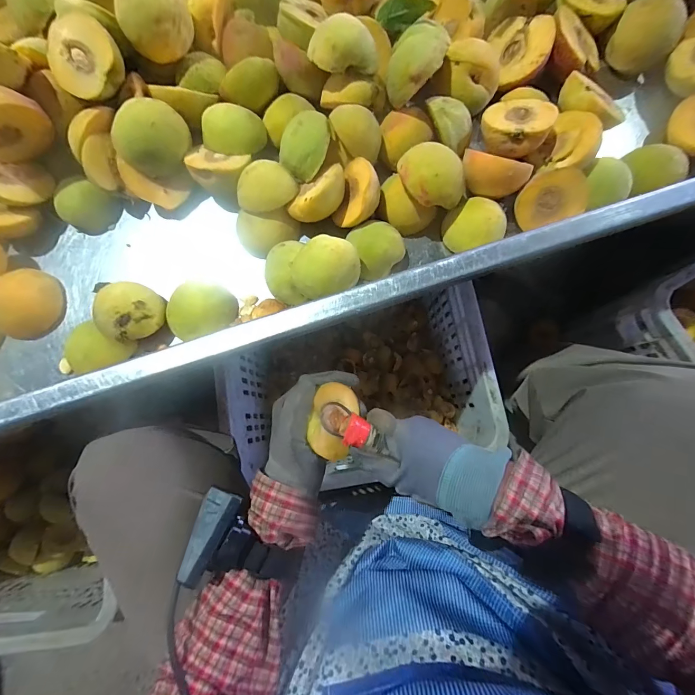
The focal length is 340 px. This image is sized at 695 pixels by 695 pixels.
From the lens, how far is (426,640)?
288 mm

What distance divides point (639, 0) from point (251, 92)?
0.39 m

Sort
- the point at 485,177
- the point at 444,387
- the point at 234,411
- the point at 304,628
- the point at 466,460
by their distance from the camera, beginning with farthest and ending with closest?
the point at 444,387, the point at 234,411, the point at 304,628, the point at 485,177, the point at 466,460

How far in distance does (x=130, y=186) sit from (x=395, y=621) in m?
0.47

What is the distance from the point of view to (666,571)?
22.3 cm

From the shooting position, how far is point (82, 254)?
0.34m

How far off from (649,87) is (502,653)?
0.57 m

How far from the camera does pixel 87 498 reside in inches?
11.75

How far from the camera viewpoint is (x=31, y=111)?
29.0 cm

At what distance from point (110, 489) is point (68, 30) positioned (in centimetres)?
38.8

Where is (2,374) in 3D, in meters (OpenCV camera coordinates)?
(-0.331, 0.026, 0.329)

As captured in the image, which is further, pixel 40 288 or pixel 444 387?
pixel 444 387

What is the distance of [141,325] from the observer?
300mm

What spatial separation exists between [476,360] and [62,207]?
48.8 centimetres

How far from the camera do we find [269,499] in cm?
29.3

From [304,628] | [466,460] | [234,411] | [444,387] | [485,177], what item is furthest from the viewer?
[444,387]

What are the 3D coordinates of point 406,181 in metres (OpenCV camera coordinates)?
(0.051, -0.144, 0.296)

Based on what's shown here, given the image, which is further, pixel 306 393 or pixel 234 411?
pixel 234 411

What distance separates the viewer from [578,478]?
0.30 metres

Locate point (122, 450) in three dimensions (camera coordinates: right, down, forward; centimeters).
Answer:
(-20.4, 9.3, 30.9)

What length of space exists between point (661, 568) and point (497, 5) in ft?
1.60

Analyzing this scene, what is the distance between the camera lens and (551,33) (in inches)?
12.46

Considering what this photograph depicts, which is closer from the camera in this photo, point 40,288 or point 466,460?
point 466,460
